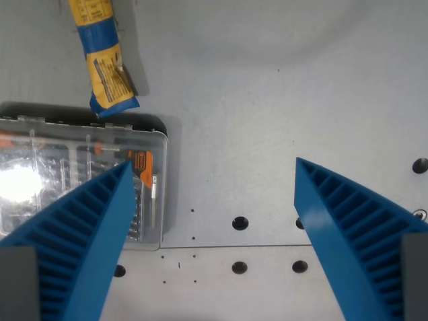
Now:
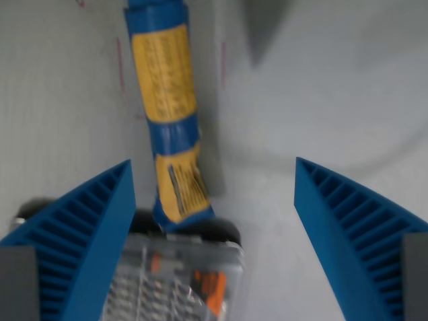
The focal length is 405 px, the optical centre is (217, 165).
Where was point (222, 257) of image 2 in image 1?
[149, 140]
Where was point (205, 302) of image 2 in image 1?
[139, 177]
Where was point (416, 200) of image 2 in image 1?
[295, 91]
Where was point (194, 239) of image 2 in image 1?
[126, 127]
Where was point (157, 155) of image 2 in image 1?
[87, 54]
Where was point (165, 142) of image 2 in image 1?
[90, 41]
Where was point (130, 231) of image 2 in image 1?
[80, 128]
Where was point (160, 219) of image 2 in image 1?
[95, 108]
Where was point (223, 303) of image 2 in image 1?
[153, 177]
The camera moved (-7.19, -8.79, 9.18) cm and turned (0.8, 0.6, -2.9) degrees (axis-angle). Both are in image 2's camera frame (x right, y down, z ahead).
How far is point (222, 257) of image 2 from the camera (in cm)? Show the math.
Same point in image 1: (149, 140)
Lens distortion: small
With the camera's turn undone = (149, 140) rotated by (-0.8, -0.6, 2.9) degrees = (146, 142)
Disparity in y = 142 - 257 = -115 px
Pixels from centre = 142 - 165 = -23 px
Depth = (focal length * move down - pixels from centre * move ahead) / disparity = (405 * (-8.79) - (-23) * 9.18) / (-115) = (-3559.95 - (-211.14)) / (-115) = -3348.81 / (-115) = 29.1 cm
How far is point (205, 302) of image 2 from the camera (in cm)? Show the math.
Same point in image 1: (139, 177)
Lens distortion: small
With the camera's turn undone = (139, 177) rotated by (-0.8, -0.6, 2.9) degrees = (134, 179)
Disparity in y = 179 - 302 = -123 px
Pixels from centre = 179 - 165 = 14 px
Depth = (focal length * move down - pixels from centre * move ahead) / disparity = (405 * (-8.79) - 14 * 9.18) / (-123) = (-3559.95 - 128.52) / (-123) = -3688.47 / (-123) = 30.0 cm
